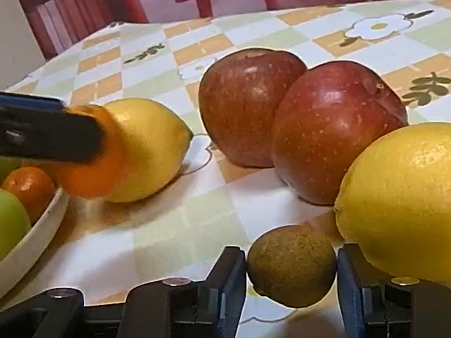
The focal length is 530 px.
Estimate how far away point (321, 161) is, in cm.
20.4
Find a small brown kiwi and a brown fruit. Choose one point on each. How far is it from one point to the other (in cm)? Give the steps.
Small brown kiwi: pixel (289, 267), depth ≈ 13.8 cm
Brown fruit: pixel (243, 89), depth ≈ 25.1 cm
Difference in the image plane ≈ 6.2 cm
Depth difference = 25.1 − 13.8 = 11.3 cm
Distance = √(difference in the image plane² + depth difference²) = √(6.2² + 11.3²) = 12.9 cm
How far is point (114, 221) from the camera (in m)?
0.274
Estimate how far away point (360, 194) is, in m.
0.171
